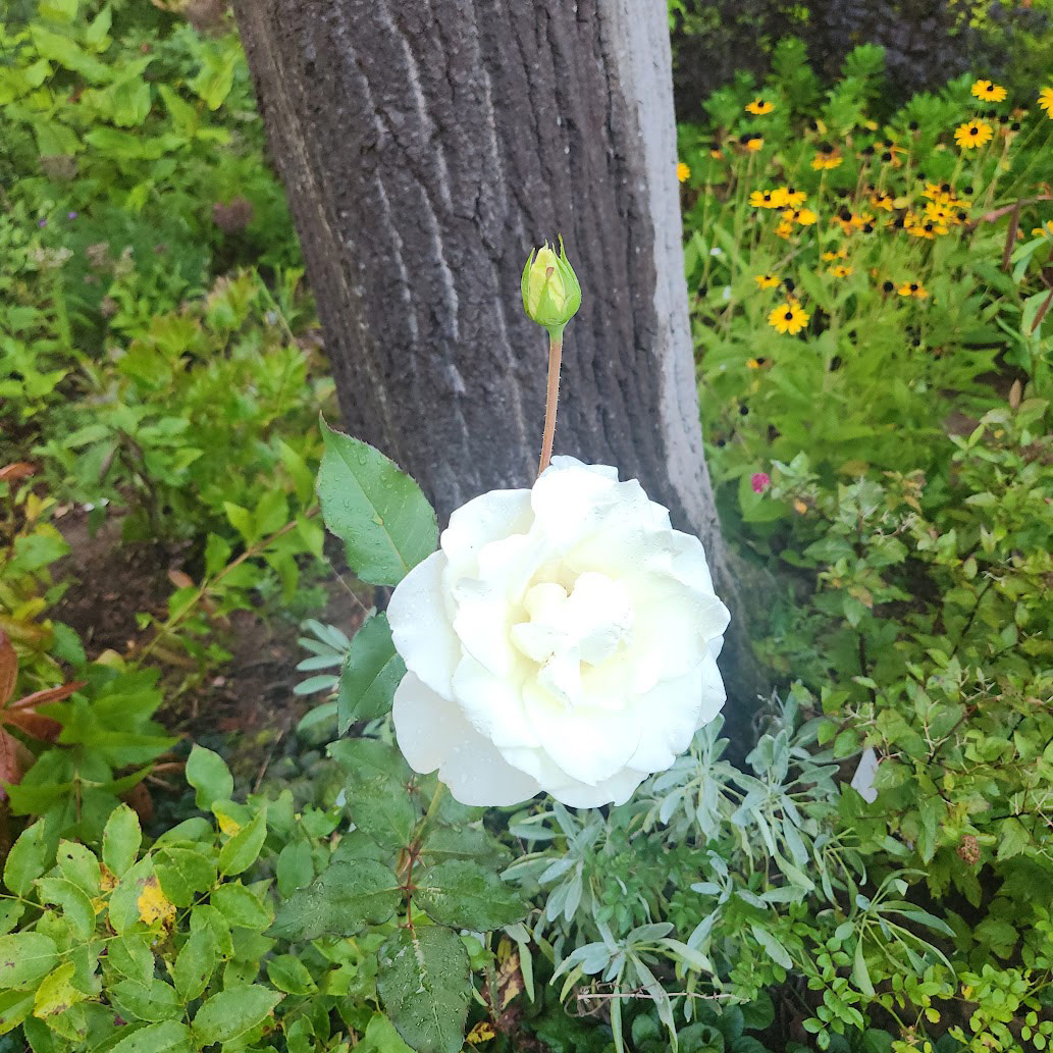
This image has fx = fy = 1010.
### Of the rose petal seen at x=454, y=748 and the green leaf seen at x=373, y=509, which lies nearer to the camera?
Pretty sure it's the rose petal.

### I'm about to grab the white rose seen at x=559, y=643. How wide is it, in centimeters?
9.7cm or so.

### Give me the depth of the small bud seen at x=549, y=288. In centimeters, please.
The camera is 29.1cm from the small bud seen at x=549, y=288.

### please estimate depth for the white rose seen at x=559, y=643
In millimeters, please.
271mm or so.

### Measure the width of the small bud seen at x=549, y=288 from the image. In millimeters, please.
17mm, roughly.

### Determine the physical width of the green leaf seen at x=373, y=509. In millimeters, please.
Close to 31mm.

